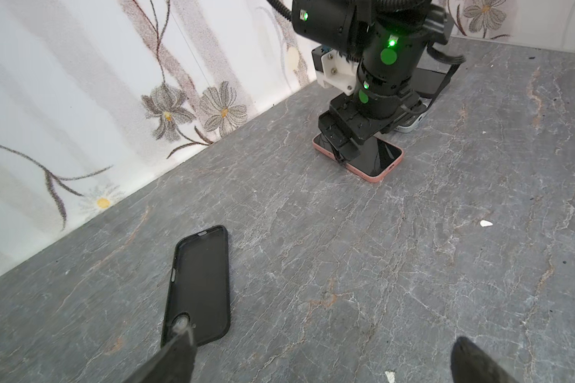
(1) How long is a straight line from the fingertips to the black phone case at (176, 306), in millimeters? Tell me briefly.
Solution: It's 290 millimetres.
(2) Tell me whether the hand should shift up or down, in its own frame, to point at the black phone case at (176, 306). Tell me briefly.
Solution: It's down.
